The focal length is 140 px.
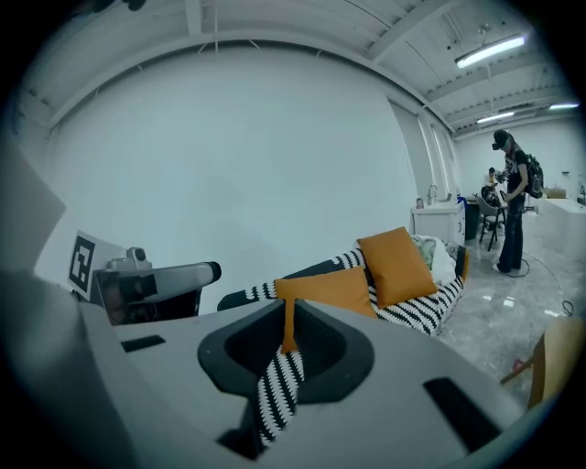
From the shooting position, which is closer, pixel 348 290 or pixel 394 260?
pixel 348 290

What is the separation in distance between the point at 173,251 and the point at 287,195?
2.487ft

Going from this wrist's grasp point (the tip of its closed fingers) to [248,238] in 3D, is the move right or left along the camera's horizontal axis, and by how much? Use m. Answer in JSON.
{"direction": "left", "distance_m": 0.254}

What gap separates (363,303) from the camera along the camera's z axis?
0.603 meters

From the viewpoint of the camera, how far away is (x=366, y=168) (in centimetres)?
104.4

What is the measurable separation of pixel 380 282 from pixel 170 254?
1.261 meters

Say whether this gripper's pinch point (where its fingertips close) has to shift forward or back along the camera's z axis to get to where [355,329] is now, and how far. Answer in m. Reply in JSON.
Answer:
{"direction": "back", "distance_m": 0.049}

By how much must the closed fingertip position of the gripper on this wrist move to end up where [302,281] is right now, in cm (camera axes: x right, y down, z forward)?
(5.9, 22.5, 64.4)

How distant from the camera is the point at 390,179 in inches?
45.37

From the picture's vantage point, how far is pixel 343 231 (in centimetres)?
98.9

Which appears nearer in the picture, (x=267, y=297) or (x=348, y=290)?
(x=348, y=290)

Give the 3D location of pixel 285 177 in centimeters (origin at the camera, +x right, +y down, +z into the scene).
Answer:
(-5.1, -34.7, 83.2)

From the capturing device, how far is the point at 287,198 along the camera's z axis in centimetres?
84.3

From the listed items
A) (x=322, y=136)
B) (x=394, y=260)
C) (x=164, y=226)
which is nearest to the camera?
(x=164, y=226)

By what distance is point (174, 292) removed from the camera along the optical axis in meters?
0.102

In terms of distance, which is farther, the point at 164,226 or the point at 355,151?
the point at 355,151

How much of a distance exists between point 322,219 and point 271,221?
1.149ft

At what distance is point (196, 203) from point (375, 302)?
1231 millimetres

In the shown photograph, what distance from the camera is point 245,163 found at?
750 millimetres

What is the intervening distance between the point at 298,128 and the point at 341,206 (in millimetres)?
642

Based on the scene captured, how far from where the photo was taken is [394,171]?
117.4cm

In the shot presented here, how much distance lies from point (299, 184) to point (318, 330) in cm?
87.5

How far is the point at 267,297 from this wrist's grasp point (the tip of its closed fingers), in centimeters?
73.9

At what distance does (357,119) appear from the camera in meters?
1.008

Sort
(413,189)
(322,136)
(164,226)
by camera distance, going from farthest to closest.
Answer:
(413,189)
(322,136)
(164,226)

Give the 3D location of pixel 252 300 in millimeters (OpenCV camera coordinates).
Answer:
(-238, 397, 733)

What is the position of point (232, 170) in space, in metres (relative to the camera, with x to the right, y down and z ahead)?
(-0.357, -0.359, 0.728)
